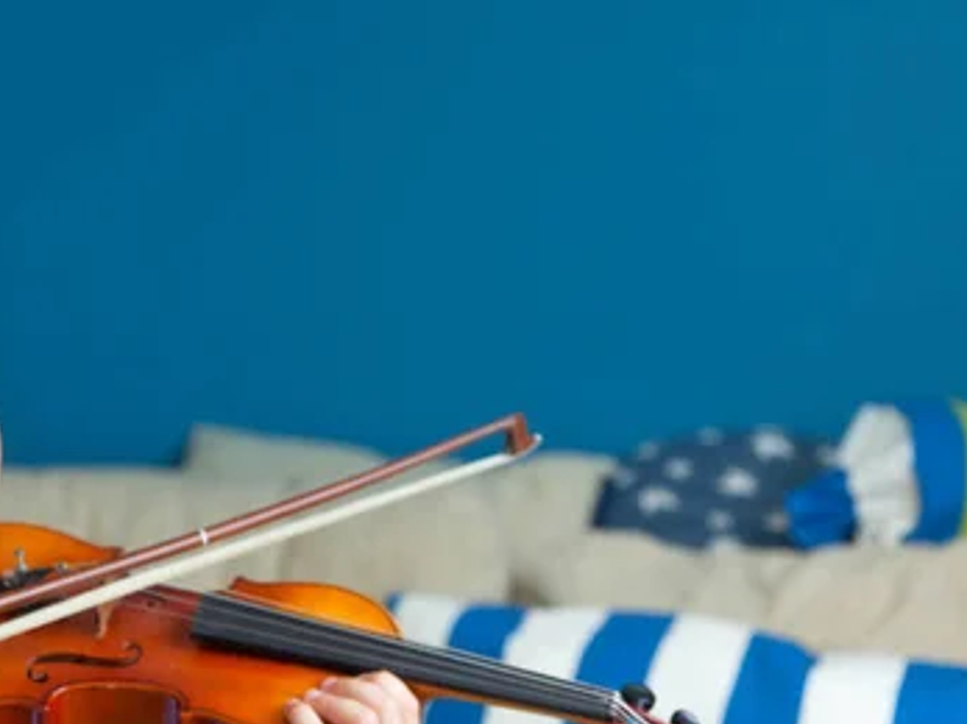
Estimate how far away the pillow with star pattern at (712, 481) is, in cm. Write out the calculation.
Edge pixels: (608, 474), (822, 472)
True size ≈ 24.0 cm
Size in the image = √((822 - 608)² + (474 - 472)²) = 214 px
Focal length ≈ 1920 px
Distance from the camera = focal length × true size / size in the image = 1920 × 24.0 / 214 = 215.3 cm
